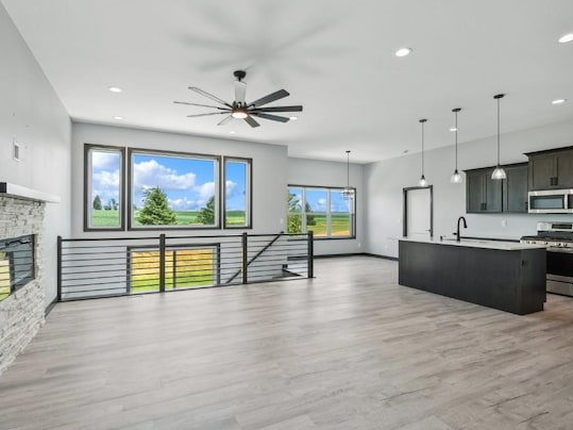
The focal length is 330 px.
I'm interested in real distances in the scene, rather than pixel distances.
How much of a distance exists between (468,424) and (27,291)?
13.2ft

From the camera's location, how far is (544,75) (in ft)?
14.0

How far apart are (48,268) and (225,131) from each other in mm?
4162

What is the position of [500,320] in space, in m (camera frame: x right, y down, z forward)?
(2.72, 1.36, 4.31)

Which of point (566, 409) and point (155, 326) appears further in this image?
point (155, 326)

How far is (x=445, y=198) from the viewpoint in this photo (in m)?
8.62

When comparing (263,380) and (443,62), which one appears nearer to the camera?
(263,380)

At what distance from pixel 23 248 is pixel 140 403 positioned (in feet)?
7.17

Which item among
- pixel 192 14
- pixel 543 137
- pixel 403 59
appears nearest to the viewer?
pixel 192 14

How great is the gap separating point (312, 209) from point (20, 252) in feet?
26.9

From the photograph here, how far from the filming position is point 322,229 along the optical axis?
10759 millimetres

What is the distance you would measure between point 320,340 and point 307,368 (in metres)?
0.69

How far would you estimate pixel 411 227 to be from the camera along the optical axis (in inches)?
384

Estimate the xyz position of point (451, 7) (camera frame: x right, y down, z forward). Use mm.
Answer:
(1418, -1789, 2898)

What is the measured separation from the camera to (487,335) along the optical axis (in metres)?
3.76

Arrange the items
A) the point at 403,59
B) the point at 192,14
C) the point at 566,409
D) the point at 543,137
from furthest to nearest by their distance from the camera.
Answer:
1. the point at 543,137
2. the point at 403,59
3. the point at 192,14
4. the point at 566,409

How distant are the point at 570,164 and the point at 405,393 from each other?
18.6 ft

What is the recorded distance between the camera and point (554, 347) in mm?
3471

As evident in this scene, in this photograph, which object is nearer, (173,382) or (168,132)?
(173,382)

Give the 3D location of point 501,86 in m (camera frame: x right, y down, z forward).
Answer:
(2.95, -1.77, 4.65)

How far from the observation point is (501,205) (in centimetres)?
701

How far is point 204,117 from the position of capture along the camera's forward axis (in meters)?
5.93

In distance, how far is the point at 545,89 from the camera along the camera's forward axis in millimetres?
4769
